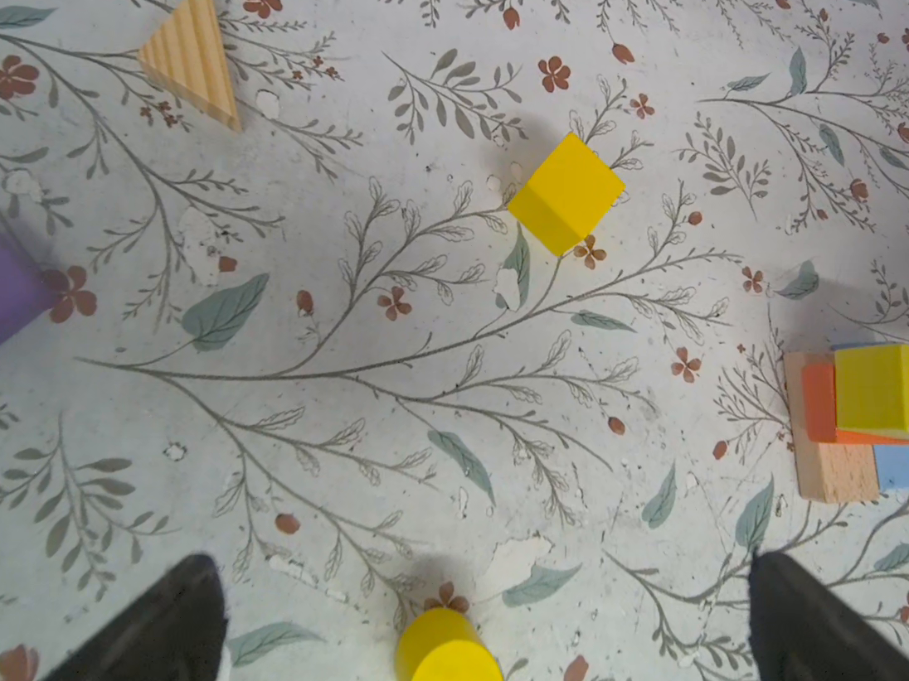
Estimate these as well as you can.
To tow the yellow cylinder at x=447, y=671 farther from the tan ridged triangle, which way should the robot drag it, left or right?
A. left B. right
B. right
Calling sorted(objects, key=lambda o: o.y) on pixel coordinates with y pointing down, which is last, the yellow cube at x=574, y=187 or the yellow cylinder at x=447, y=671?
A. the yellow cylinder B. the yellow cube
A. the yellow cylinder
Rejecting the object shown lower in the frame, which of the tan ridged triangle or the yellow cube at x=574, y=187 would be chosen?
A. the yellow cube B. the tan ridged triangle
B. the tan ridged triangle
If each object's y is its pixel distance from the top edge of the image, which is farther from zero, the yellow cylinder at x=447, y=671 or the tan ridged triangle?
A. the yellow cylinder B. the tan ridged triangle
A. the yellow cylinder
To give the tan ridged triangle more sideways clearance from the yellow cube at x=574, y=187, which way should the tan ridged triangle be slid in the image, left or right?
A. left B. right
A. left
